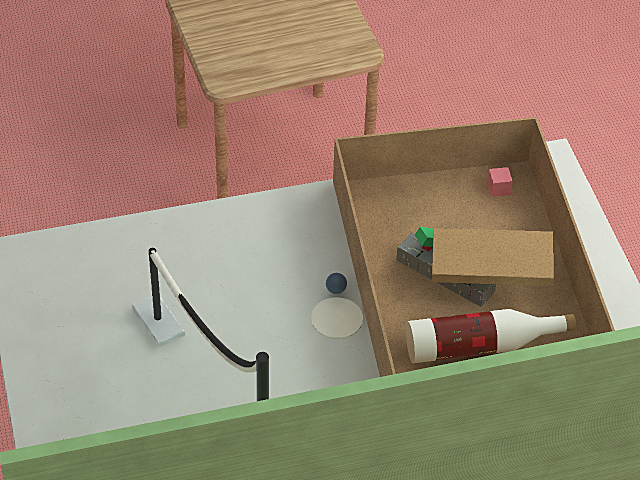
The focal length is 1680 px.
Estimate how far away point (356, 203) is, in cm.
326.0
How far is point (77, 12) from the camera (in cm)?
473.0
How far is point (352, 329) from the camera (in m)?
3.049
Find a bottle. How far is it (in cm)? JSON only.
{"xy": [478, 333], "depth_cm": 296.2}
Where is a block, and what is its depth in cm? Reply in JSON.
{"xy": [499, 181], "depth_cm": 325.3}
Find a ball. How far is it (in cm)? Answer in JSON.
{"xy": [336, 283], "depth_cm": 308.1}
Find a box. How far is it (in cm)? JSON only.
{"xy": [492, 257], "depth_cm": 304.4}
